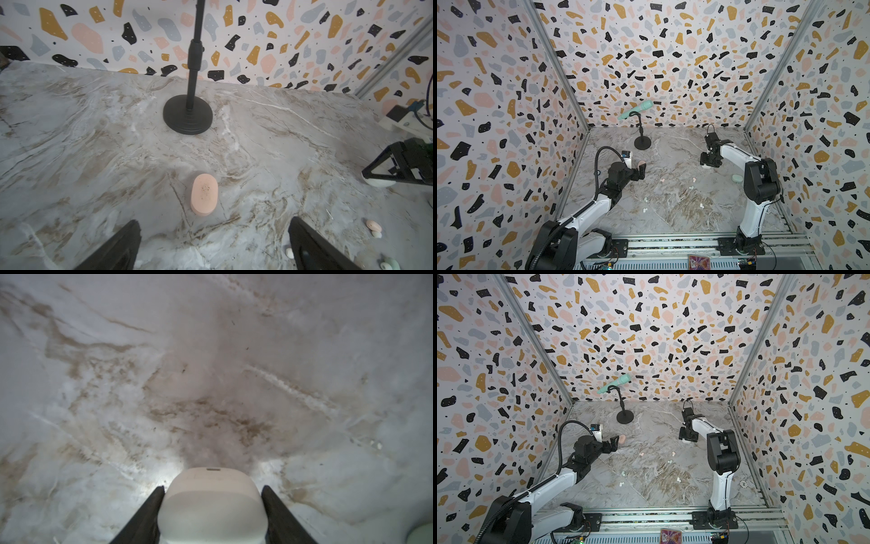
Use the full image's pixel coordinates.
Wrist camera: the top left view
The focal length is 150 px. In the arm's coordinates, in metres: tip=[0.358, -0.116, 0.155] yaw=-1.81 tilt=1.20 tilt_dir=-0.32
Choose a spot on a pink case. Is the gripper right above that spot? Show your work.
Pink case: pixel (203, 197)
Spot straight below the gripper: (189, 259)
Gap right in the picture ≈ 0.012 m
Gap up in the picture ≈ 0.068 m
Picture right, in the arm's axes = (cos(yaw), sin(yaw)) = (cos(-1.81), sin(-1.81)) = (-0.237, -0.972)
Picture up, in the arm's axes = (-sin(yaw), cos(yaw)) = (0.972, -0.237)
Move = gap right · picture right + gap up · picture up = 0.012 · (-0.237, -0.972) + 0.068 · (0.972, -0.237) = (0.063, -0.028) m
New position = tip + move = (0.358, -0.116) + (0.063, -0.028) = (0.421, -0.144) m
Length of the move = √(0.063² + (-0.028)²) = 0.069 m
Lined up (within 0.02 m)? 0.069 ≥ 0.02, so no
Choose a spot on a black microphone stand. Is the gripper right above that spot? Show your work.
Black microphone stand: pixel (189, 114)
Spot straight below the gripper: (189, 259)
Gap right in the picture ≈ -0.028 m
Gap up in the picture ≈ 0.243 m
Picture right, in the arm's axes = (cos(yaw), sin(yaw)) = (cos(-1.81), sin(-1.81)) = (-0.237, -0.972)
Picture up, in the arm's axes = (-sin(yaw), cos(yaw)) = (0.972, -0.237)
Move = gap right · picture right + gap up · picture up = -0.028 · (-0.237, -0.972) + 0.243 · (0.972, -0.237) = (0.243, -0.030) m
New position = tip + move = (0.358, -0.116) + (0.243, -0.030) = (0.601, -0.146) m
Length of the move = √(0.243² + (-0.030)²) = 0.245 m
Lined up (within 0.02 m)? 0.245 ≥ 0.02, so no
